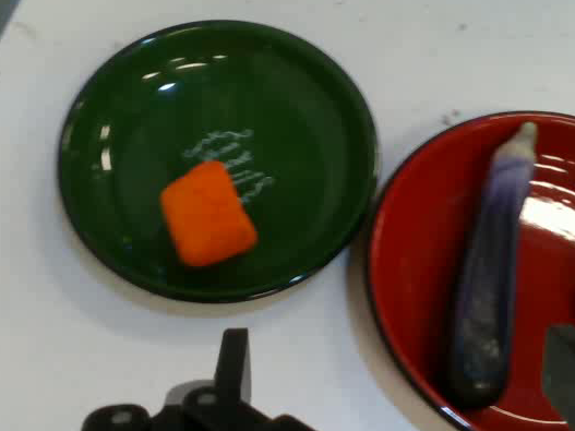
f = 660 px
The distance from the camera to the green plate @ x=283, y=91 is 20 inches.
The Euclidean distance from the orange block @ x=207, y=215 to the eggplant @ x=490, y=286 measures 7 inches.
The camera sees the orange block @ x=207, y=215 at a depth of 16 inches.
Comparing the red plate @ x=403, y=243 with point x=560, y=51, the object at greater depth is point x=560, y=51.
